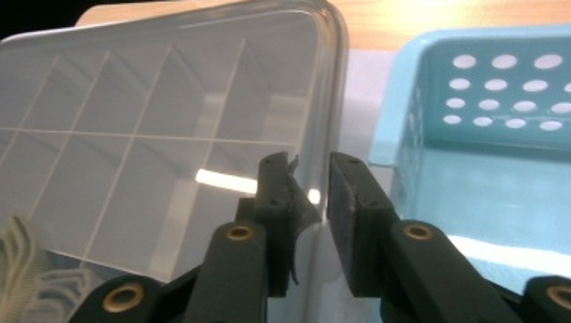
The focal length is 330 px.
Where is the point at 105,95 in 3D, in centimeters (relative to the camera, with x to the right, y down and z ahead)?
(-13.8, -5.1, 24.9)

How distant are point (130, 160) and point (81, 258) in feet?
0.206

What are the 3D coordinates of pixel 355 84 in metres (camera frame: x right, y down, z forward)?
(0.050, -0.055, 0.238)

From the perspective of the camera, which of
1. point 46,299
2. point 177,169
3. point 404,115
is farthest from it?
point 177,169

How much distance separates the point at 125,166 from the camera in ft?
0.675

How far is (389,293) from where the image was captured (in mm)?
73

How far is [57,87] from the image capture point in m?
0.268

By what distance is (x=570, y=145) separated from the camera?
0.175 m

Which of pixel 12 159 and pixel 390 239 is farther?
pixel 12 159

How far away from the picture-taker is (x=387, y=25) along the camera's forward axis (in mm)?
270

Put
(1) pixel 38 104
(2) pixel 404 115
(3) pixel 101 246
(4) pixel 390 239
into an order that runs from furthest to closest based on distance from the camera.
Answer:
1. (1) pixel 38 104
2. (3) pixel 101 246
3. (2) pixel 404 115
4. (4) pixel 390 239

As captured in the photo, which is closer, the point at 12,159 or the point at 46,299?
the point at 46,299

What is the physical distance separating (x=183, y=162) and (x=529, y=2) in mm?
275

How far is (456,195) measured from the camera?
18.8cm

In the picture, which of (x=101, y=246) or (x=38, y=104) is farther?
(x=38, y=104)

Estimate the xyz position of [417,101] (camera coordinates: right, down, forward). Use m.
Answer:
(0.060, -0.027, 0.150)

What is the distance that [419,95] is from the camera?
5.92 inches

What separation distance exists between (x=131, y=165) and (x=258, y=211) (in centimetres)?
16.2

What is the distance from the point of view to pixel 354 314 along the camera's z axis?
88mm

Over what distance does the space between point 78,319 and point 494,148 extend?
20.8 centimetres

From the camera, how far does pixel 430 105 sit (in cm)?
17.3

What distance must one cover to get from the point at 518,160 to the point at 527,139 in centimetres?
1.2

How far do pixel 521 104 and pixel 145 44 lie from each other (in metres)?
0.243
